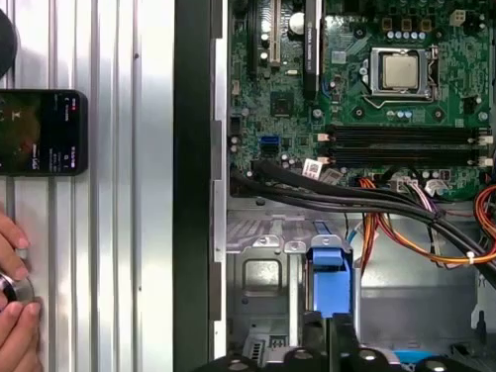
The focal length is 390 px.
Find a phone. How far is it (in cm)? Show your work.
Pixel: (38, 127)
Opposite edges: (38, 90), (38, 175)
Apparent size = 175 − 90 = 85 px
Physical size ≈ 7.9 cm
Distance from the camera = focal length × physical size / apparent size = 390 × 7.9 / 85 = 36.2 cm
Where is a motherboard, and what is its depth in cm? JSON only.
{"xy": [360, 38], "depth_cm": 36.3}
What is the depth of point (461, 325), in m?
0.386
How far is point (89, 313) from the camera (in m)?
0.375
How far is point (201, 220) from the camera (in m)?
0.203
